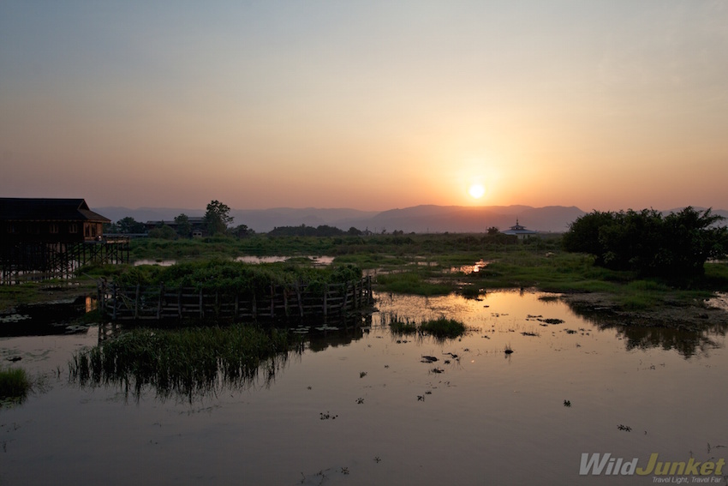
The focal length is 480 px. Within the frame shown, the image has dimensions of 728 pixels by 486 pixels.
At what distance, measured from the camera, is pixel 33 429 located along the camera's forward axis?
10812mm

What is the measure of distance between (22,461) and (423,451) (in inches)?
313

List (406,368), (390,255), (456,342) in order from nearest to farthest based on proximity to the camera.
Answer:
(406,368), (456,342), (390,255)

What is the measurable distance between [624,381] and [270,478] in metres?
10.4

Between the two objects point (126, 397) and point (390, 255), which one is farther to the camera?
point (390, 255)

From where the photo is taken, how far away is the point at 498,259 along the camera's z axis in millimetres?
54500

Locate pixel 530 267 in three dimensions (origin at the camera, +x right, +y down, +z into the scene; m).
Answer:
(14.92, 2.23, 43.00)

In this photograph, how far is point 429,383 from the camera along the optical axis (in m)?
13.7

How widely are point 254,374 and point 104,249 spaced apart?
5935 cm

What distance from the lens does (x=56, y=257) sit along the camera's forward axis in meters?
43.2

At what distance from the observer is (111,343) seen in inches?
609

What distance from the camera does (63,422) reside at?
11.2 metres

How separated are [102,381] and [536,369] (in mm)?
12927

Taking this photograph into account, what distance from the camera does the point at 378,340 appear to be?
61.9ft

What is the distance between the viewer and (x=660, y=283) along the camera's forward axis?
3203cm

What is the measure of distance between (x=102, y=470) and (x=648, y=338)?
61.8 feet

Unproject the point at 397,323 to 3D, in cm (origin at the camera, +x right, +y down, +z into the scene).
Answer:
(145, 345, 2056)

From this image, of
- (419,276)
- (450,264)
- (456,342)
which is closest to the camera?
(456,342)

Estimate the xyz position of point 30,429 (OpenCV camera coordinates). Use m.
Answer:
(-7.52, 4.19, 10.81)

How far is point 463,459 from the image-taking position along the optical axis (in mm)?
9562

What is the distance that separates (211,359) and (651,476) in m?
11.4

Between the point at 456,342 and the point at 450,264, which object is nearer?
the point at 456,342

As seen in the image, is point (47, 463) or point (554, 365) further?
point (554, 365)
